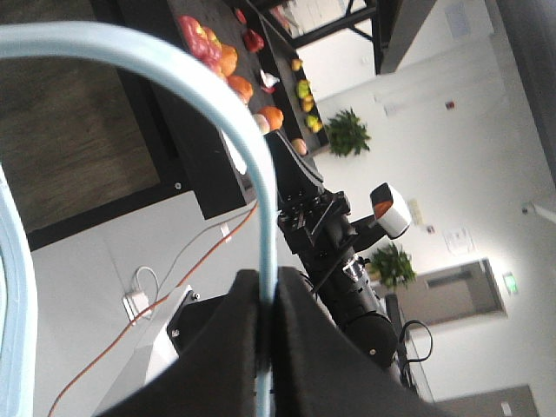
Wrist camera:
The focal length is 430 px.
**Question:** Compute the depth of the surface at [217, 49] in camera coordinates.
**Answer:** 104 centimetres

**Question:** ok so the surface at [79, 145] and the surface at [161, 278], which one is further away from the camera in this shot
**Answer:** The surface at [161, 278]

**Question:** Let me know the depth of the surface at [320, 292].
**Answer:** 47 centimetres

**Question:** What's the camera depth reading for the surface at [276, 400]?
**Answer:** 10 centimetres

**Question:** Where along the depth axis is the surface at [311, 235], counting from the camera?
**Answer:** 43 centimetres

